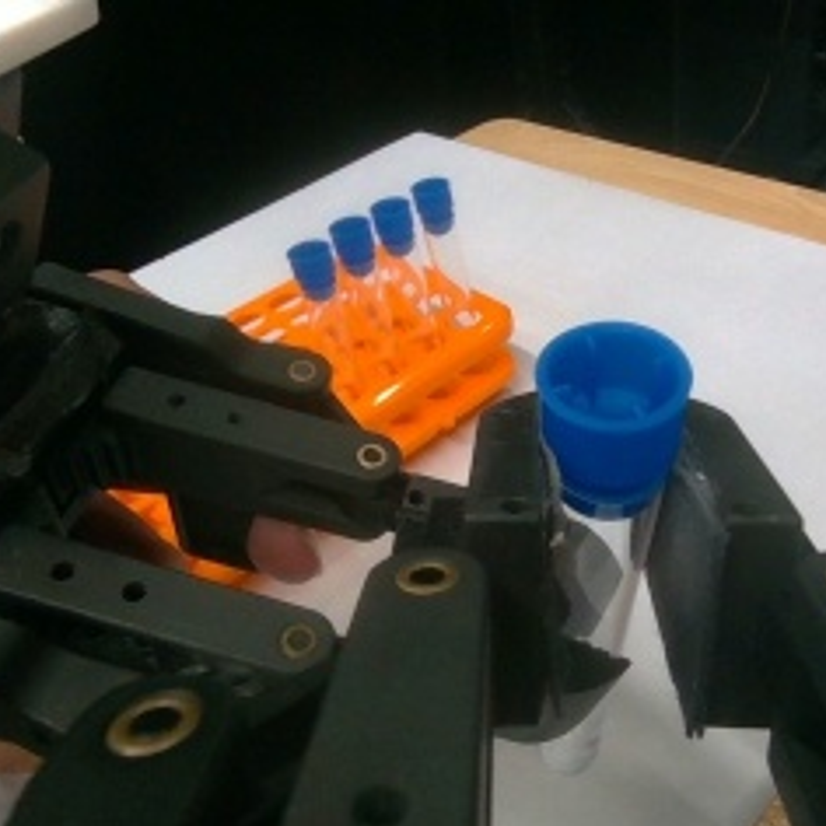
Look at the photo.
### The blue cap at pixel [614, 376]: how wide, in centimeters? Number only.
1

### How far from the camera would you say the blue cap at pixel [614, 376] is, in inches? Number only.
3

